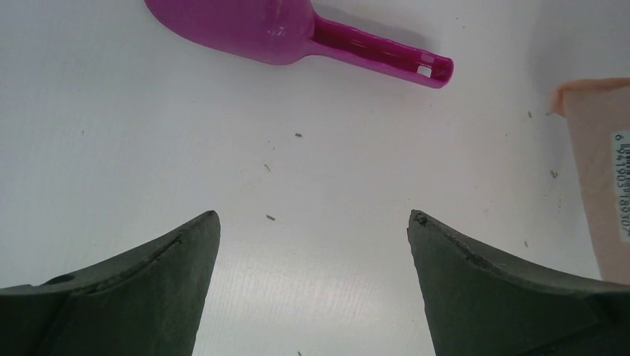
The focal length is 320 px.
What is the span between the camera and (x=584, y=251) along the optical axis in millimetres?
350

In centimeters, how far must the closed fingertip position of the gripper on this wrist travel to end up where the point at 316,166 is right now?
11.9

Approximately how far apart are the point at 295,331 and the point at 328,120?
0.614ft

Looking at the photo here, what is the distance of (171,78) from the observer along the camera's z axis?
0.231 metres

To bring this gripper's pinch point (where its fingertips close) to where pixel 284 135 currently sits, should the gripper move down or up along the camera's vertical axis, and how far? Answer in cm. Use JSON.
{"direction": "up", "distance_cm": 5.3}

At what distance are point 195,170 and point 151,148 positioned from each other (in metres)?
0.034

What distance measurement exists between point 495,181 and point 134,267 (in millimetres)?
317

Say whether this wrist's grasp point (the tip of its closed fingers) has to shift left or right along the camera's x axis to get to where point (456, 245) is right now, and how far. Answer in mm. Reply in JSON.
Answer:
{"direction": "right", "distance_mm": 45}

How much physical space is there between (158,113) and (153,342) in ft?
0.606

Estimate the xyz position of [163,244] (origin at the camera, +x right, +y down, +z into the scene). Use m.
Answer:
(-0.049, 0.021, 0.102)

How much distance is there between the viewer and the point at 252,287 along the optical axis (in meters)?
0.268

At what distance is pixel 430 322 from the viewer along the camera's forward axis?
0.399 ft

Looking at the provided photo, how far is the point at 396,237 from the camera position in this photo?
29.3 cm

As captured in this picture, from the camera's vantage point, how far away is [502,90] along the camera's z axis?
0.971 ft

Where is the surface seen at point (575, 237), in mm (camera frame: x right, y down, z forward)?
(282, 64, 344)

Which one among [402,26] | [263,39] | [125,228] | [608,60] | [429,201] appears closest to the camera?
[263,39]

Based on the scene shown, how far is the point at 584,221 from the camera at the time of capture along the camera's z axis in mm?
344

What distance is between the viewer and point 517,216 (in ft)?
1.055

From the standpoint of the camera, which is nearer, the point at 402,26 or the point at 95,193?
the point at 95,193

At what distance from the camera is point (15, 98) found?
211 mm

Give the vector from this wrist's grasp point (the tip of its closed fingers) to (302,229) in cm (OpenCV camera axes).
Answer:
(-1.0, 2.5, 12.1)

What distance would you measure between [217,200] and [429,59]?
0.654 ft

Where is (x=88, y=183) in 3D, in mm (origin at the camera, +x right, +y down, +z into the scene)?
(-165, 3, 228)

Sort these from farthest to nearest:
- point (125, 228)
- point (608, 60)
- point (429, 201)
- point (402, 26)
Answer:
point (608, 60), point (429, 201), point (402, 26), point (125, 228)

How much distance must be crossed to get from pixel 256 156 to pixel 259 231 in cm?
6.2

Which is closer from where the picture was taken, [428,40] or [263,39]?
[263,39]

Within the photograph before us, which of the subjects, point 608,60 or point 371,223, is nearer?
point 371,223
